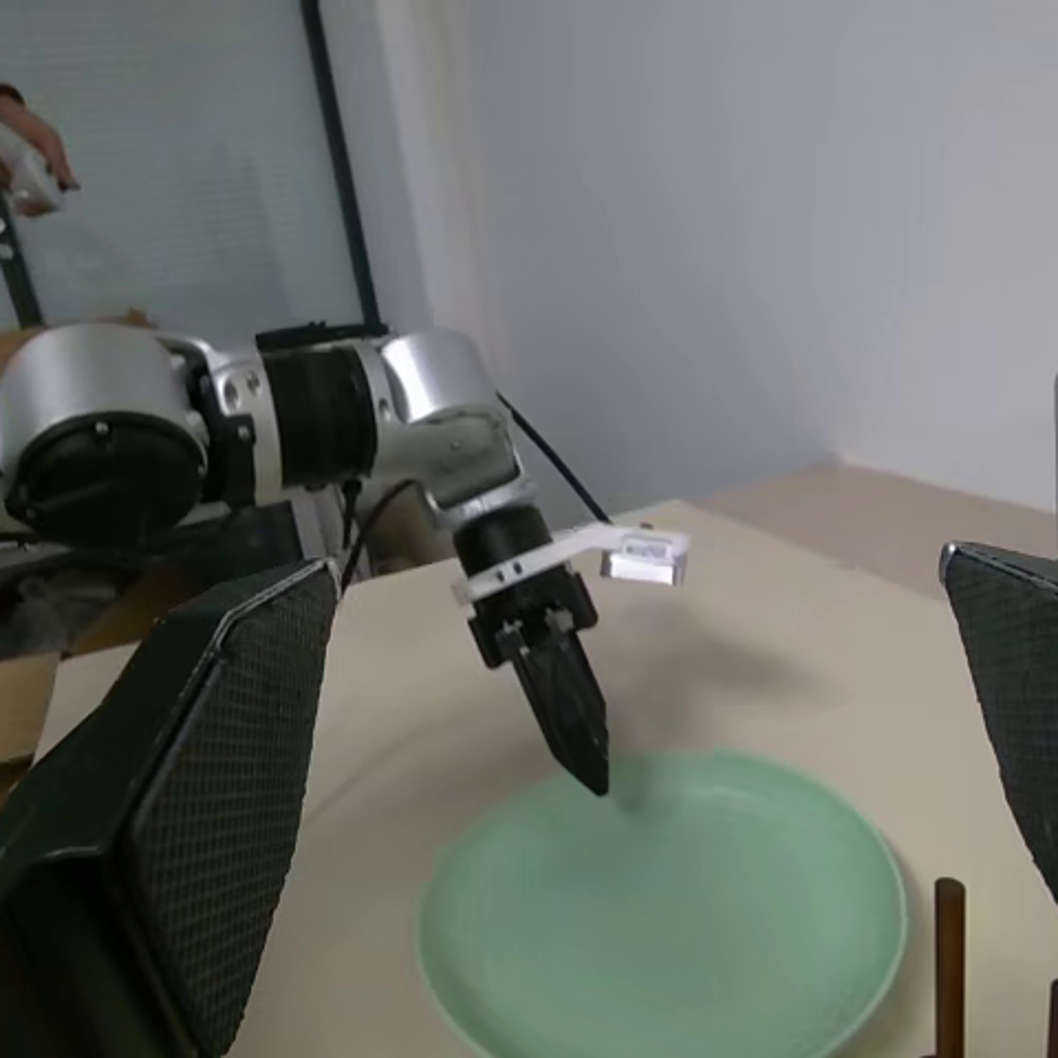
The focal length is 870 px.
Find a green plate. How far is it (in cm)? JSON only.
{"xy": [713, 913], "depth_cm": 35.1}
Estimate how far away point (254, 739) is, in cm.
7.6
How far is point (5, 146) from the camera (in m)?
0.901
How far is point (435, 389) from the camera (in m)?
0.382
